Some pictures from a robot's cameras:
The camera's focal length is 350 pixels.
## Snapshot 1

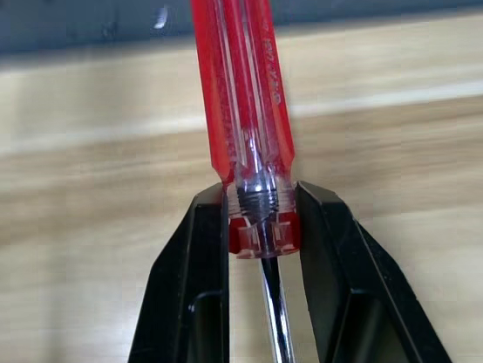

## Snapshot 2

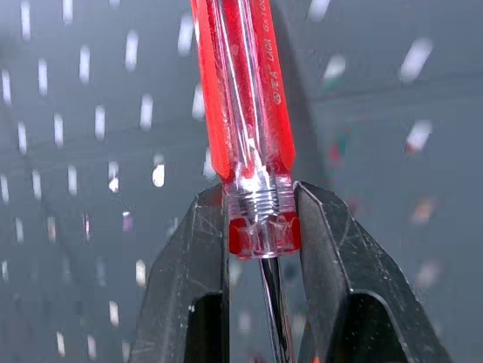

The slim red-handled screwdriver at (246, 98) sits 9.8 centimeters from the camera.
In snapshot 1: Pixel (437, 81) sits 19.0 centimeters from the camera.
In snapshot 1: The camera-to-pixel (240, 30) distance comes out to 10.6 centimeters.
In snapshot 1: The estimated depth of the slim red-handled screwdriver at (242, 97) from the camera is 10.3 centimeters.
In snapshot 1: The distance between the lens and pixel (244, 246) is 9.6 centimeters.
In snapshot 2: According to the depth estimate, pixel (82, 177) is 16.1 centimeters from the camera.
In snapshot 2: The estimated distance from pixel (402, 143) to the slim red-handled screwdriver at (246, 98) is 5.6 centimeters.
